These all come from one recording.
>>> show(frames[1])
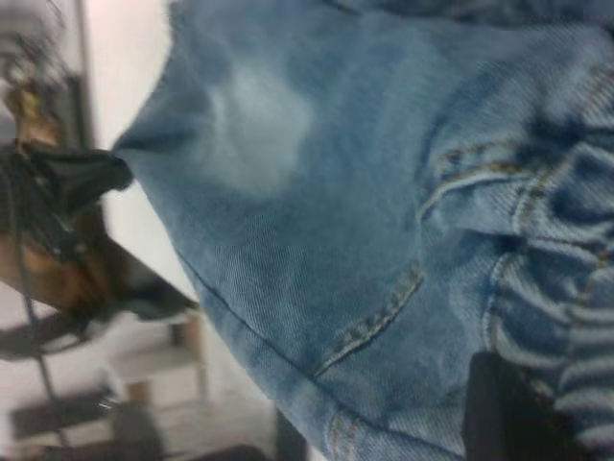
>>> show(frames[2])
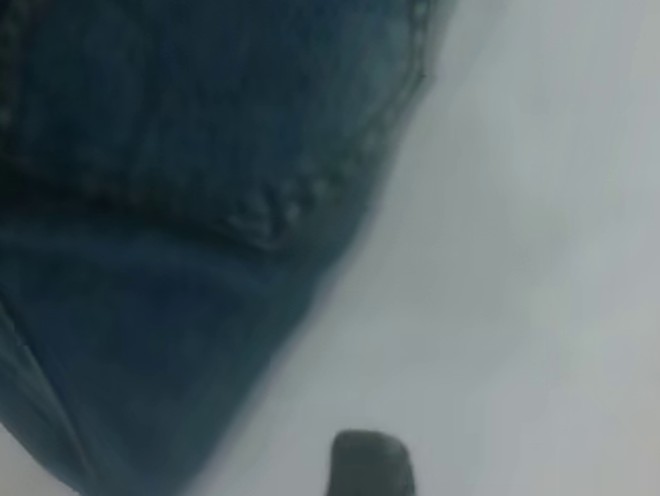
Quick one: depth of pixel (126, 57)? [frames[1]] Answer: ~71.2 cm
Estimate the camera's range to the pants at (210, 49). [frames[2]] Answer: ~37.3 cm
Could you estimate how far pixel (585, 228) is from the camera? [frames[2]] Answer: ~34.9 cm
